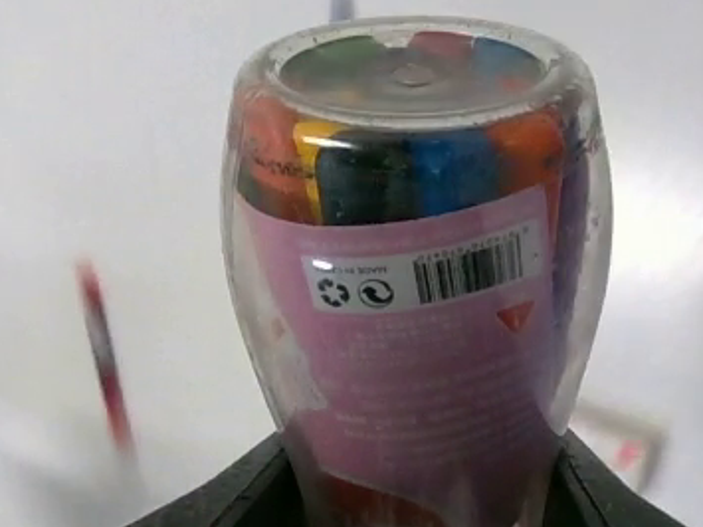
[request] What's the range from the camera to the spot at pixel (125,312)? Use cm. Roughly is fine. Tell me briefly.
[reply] Somewhere near 54 cm.
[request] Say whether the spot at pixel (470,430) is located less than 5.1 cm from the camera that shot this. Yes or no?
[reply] No
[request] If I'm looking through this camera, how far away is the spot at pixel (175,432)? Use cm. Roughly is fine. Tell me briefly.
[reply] 52 cm, roughly.
